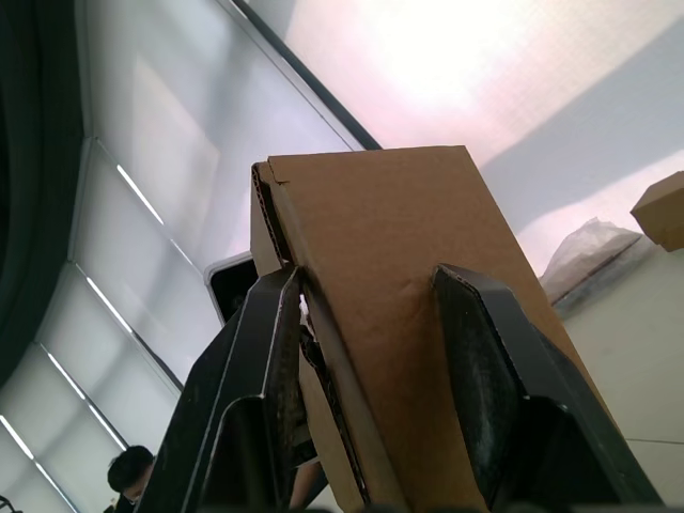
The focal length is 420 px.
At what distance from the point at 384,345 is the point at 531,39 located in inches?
31.53

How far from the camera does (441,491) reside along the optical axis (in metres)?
0.082

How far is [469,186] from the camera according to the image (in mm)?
129

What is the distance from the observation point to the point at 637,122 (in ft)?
2.192

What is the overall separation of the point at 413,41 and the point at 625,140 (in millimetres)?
434

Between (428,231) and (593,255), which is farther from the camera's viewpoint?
(593,255)

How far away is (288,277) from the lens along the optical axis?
0.088 meters

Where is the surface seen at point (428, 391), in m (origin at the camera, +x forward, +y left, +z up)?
(0.088, -0.018, -0.030)

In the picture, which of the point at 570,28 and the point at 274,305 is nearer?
the point at 274,305

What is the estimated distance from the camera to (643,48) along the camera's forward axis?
623 millimetres

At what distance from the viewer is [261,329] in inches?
2.78

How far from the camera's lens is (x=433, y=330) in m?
0.095

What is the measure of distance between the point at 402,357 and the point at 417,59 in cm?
87.6

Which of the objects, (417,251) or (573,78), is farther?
(573,78)

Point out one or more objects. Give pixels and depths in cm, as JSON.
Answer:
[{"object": "cardboard panel", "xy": [397, 234], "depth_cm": 10.6}]

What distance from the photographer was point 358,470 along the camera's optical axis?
10.4 cm

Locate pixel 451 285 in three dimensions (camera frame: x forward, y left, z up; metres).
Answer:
(0.087, -0.023, -0.007)

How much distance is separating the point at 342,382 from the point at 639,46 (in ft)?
2.534
